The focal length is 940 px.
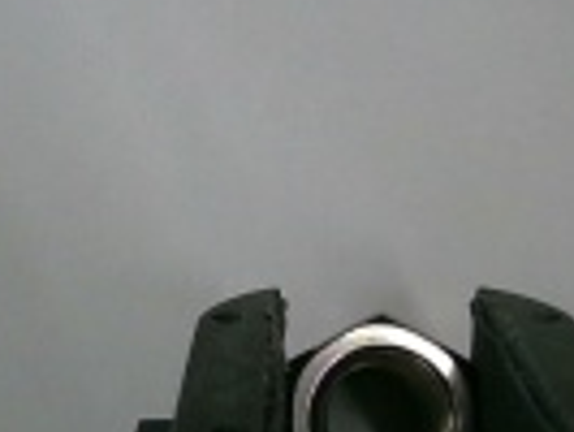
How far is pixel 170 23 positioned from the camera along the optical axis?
0.441ft

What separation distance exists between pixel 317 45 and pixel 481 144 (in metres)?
0.027

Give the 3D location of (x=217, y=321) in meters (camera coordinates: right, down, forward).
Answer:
(-0.007, 0.011, 0.094)

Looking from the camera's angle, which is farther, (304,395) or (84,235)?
(84,235)

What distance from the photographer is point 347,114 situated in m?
0.132

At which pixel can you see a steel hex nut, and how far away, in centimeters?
(377, 421), 10.4 centimeters

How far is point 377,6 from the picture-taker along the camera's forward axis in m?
0.135

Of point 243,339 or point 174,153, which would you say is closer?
point 243,339

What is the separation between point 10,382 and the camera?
4.83 inches

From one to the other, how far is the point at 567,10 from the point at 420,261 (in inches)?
1.66

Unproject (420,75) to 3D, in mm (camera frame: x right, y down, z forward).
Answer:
(19, -19, 133)

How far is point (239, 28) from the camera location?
0.134 meters

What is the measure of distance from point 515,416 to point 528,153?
58 mm

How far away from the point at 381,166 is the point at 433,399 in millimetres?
44

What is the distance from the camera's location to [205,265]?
127mm

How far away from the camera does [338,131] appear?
13.1cm

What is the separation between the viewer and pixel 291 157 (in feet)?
0.427
